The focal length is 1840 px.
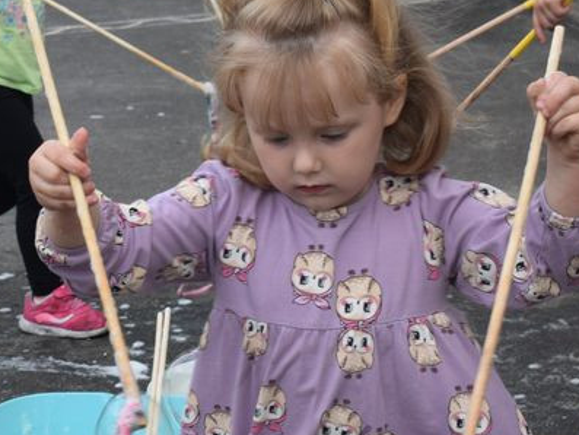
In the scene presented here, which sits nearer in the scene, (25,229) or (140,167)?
(25,229)

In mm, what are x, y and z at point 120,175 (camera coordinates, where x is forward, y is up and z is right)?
(6402, 145, -589)

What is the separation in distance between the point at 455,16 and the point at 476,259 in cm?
624

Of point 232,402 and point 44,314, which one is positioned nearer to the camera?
point 232,402

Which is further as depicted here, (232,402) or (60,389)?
(60,389)

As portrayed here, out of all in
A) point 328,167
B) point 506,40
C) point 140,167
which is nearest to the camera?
point 328,167

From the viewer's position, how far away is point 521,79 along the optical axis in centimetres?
752

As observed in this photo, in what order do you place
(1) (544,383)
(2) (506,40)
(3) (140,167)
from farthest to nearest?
(2) (506,40) > (3) (140,167) > (1) (544,383)

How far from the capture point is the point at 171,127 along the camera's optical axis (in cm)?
698

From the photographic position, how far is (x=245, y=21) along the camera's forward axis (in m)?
2.54

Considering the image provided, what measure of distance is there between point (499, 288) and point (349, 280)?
0.24m

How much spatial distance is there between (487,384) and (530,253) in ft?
0.63

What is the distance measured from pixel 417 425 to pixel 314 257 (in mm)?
267

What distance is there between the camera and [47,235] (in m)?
2.55

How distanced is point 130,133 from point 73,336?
2041 millimetres

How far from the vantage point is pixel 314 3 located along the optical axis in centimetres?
253

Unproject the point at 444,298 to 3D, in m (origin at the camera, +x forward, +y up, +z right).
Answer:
(2.59, -0.11, 0.21)

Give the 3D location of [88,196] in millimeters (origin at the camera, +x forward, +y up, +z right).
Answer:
(2474, 28, -271)

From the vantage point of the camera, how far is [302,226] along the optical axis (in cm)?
257

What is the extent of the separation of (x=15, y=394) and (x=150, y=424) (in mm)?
1783

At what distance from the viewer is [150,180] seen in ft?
20.8

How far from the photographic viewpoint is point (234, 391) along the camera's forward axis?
257 cm

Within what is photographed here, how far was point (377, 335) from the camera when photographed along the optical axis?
99.4 inches
